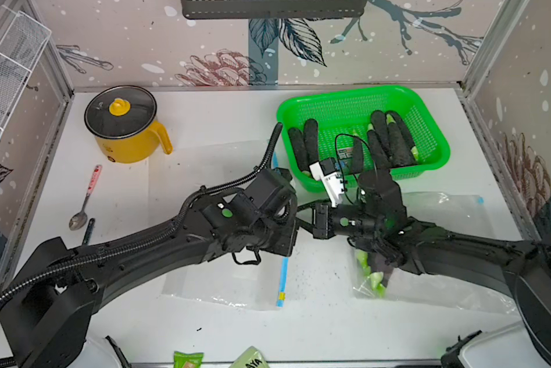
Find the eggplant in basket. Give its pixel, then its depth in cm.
(404, 151), 101.4 cm
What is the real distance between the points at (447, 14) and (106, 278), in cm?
103.7
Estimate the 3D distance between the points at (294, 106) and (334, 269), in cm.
40.0
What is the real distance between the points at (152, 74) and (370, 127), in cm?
62.5
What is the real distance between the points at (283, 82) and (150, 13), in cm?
43.7
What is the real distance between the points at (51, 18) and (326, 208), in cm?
84.3
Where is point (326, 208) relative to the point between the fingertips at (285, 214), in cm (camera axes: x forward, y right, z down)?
-8.6, 6.7, -3.0
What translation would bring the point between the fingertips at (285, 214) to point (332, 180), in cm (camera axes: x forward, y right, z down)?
-3.9, 8.6, -7.2
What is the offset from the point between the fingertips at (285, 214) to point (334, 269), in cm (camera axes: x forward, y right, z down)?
4.9, 10.9, 12.5
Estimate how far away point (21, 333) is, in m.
0.442
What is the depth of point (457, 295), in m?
0.842
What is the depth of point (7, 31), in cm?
88.9
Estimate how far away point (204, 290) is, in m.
0.860
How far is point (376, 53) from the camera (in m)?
1.201
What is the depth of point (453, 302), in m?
0.841
